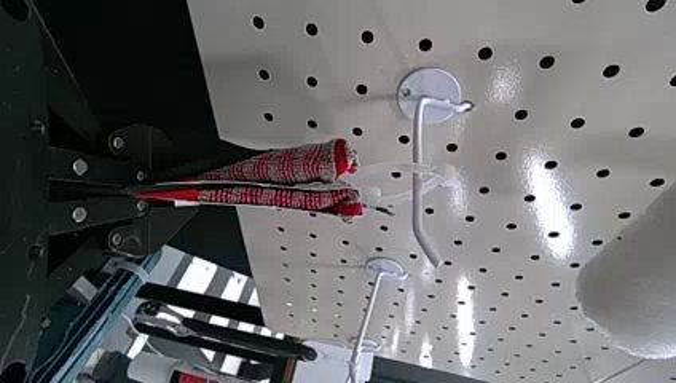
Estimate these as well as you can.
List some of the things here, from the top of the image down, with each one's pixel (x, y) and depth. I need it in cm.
1. white metal hook: [437, 90], 18.1 cm
2. white pegboard: [571, 134], 18.5 cm
3. white metal hook: [383, 268], 30.6 cm
4. white fluffy object: [628, 289], 12.1 cm

